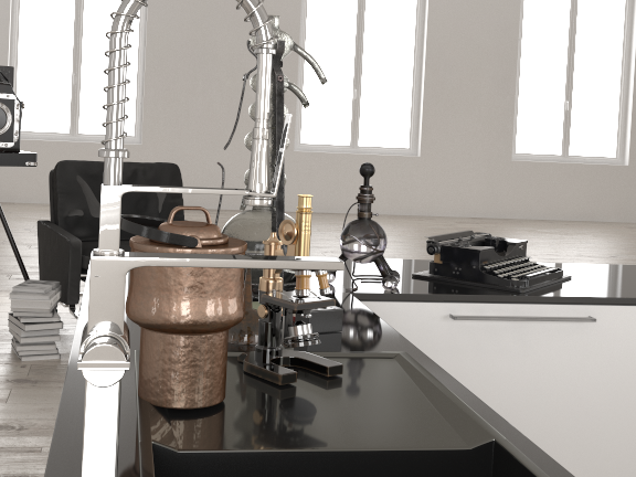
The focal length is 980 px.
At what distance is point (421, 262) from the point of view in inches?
116

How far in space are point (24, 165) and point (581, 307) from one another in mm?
3901

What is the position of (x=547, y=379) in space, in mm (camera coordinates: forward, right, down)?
(2508, 573, 350)

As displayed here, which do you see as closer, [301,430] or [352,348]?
[301,430]

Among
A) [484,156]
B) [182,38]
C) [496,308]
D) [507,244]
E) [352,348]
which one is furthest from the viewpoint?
[484,156]

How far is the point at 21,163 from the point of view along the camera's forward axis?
18.2 feet

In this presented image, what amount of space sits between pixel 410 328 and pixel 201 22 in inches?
429

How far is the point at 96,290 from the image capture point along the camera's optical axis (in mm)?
1014

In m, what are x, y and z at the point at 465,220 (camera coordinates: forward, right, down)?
(13.36, 2.00, -0.26)

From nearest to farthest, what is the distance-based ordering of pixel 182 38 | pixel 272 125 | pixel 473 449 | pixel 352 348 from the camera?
pixel 473 449 → pixel 352 348 → pixel 272 125 → pixel 182 38

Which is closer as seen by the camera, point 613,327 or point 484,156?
point 613,327

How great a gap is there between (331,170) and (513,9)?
3438 millimetres

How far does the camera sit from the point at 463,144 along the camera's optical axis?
13670mm

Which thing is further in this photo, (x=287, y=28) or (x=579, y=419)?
(x=287, y=28)

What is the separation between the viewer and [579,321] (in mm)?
2505

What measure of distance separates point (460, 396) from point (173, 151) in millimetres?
11639

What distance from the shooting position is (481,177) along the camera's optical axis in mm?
13790

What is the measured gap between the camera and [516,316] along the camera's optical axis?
2469 mm

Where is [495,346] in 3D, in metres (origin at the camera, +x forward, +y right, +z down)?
(2.47, 0.44, 0.26)

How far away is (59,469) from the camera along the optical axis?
114 centimetres

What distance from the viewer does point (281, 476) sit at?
1.28 metres

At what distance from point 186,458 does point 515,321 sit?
54.4 inches

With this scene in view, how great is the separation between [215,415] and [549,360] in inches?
52.1
